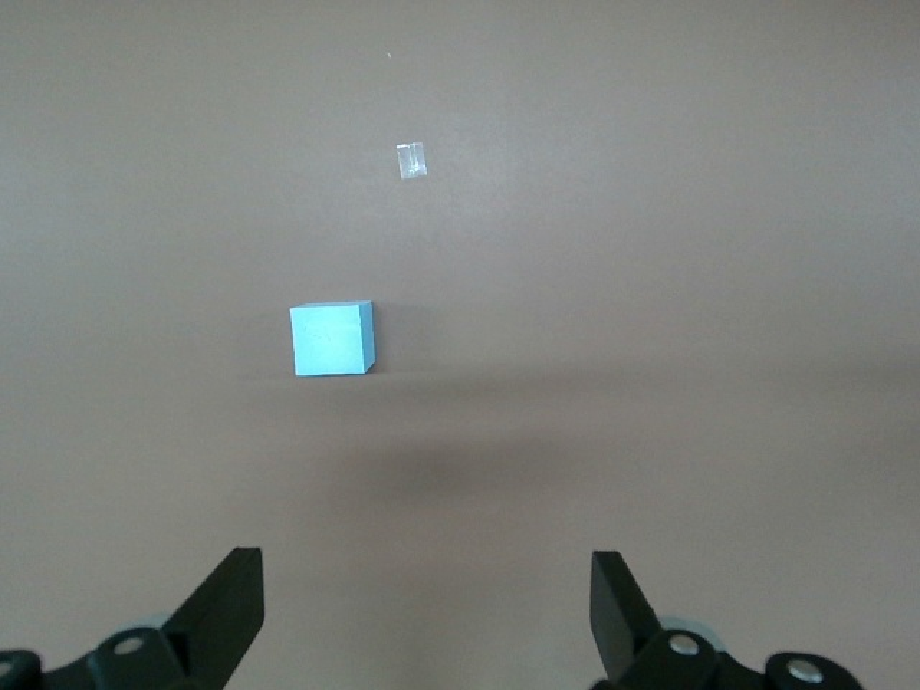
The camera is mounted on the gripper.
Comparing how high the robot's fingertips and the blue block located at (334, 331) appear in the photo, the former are lower.
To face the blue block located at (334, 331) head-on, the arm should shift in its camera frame up.
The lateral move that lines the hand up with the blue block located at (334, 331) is 10.1 cm to the left.
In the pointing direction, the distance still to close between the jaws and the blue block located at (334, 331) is 31.4 cm.
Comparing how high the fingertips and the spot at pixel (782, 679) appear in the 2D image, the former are higher.
